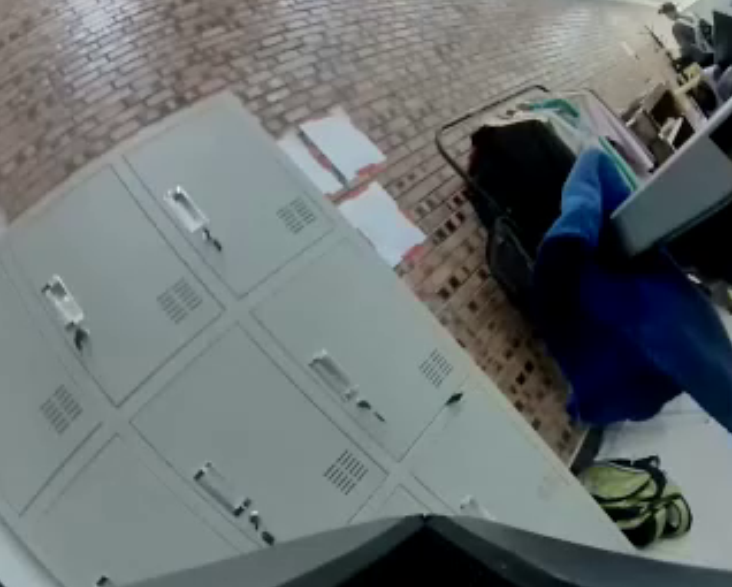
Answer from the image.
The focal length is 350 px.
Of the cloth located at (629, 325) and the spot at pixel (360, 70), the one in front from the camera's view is the cloth located at (629, 325).
